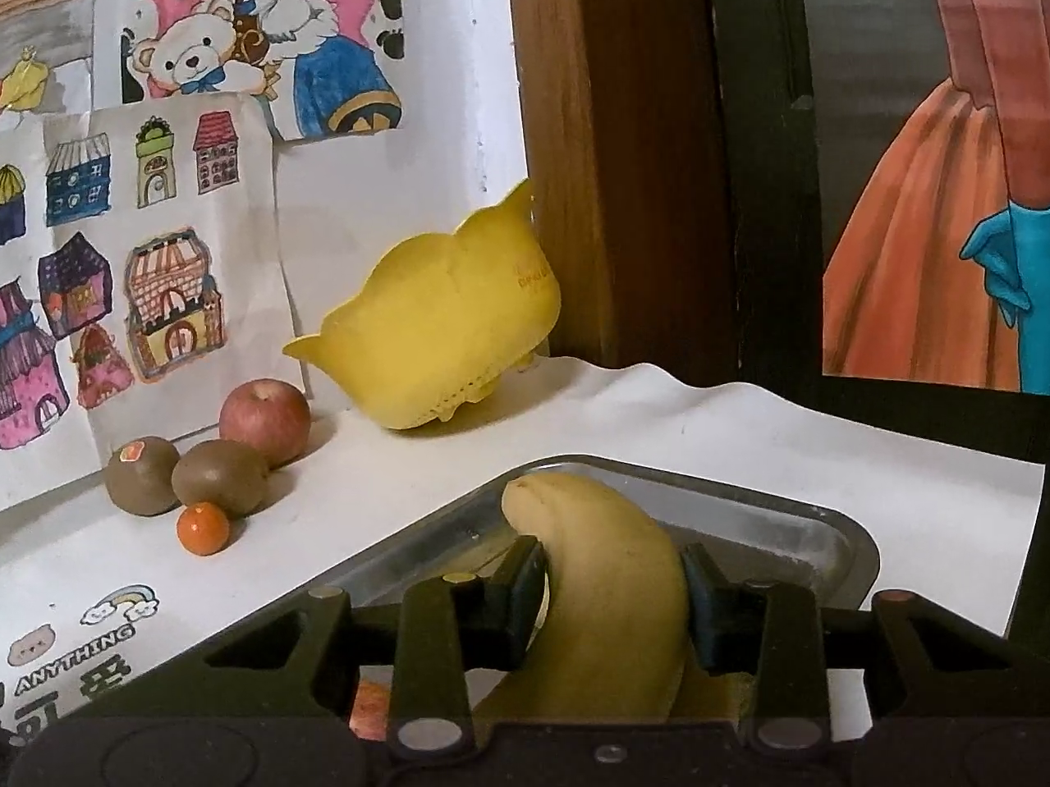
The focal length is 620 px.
- With respect to the picture, does the yellow bowl at pixel (456, 308) head down or up to reach the banana at pixel (606, 619)?
- Down.
- Thinking about the yellow bowl at pixel (456, 308), would the banana at pixel (606, 619) need to go farther away from the camera or closer to the camera to end up in the same spot?
- Farther.
- How far should the yellow bowl at pixel (456, 308) move left/right, up/down and forward/back, in the camera's frame, to reach where the kiwi at pixel (218, 472) is?
- 143 mm left, 99 mm down, 45 mm back.
- Someone wants to drag the yellow bowl at pixel (456, 308) to the metal tray at pixel (757, 534). Do they drag it right or left in the picture?
- Right.
- For a robot that picked up the large red apple at pixel (268, 416), which way would it carry it to reach the banana at pixel (606, 619), left or right in the frame?
- Right.
